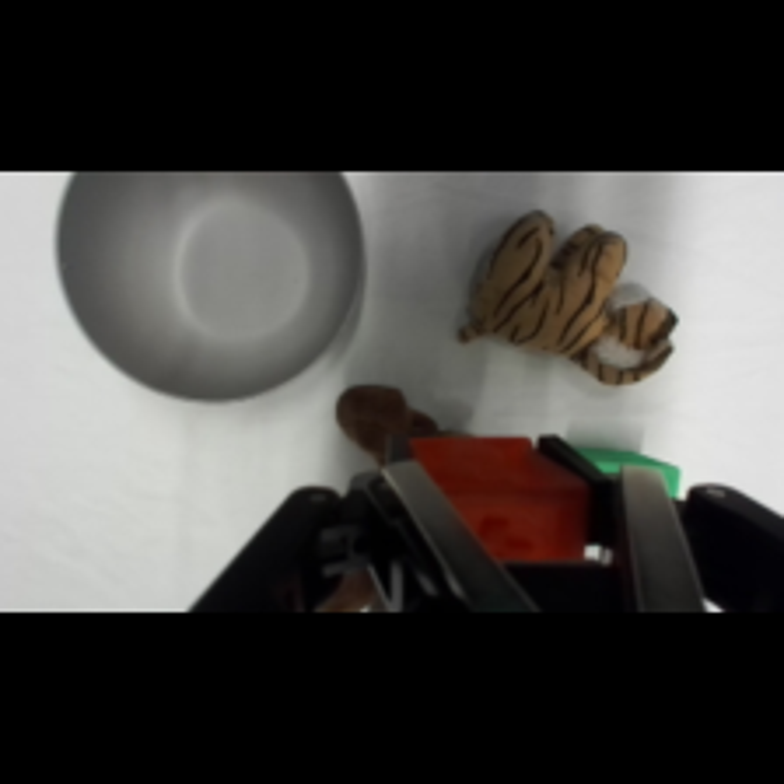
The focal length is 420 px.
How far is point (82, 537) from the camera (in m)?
0.312
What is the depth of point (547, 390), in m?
0.313
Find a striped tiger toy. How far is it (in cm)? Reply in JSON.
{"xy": [572, 302], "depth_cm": 25.1}
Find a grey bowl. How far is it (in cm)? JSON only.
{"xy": [194, 285], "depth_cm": 30.0}
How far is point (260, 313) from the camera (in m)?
0.303
